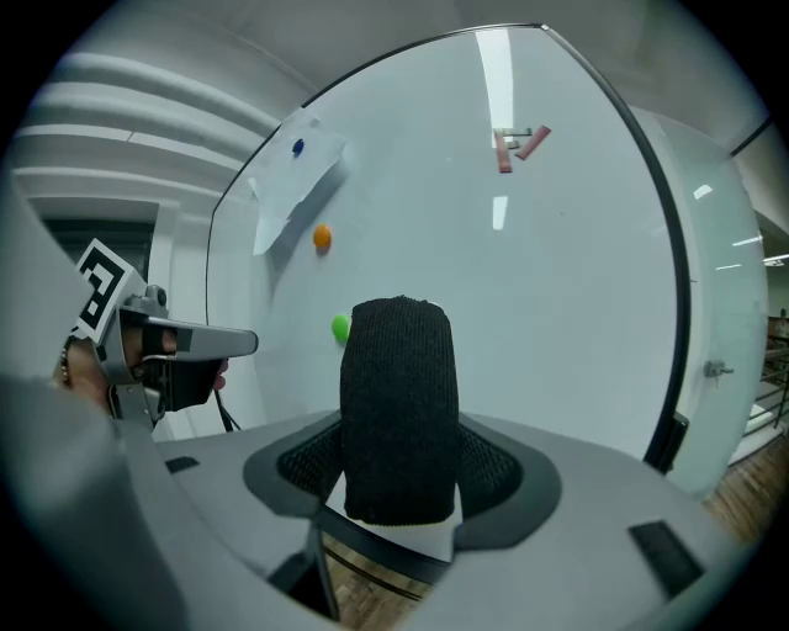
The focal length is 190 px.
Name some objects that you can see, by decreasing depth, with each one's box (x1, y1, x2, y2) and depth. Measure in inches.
white paper sheet: [248, 108, 345, 255], 10.5 in
orange round magnet: [313, 223, 332, 248], 8.1 in
green round magnet: [332, 314, 350, 343], 7.9 in

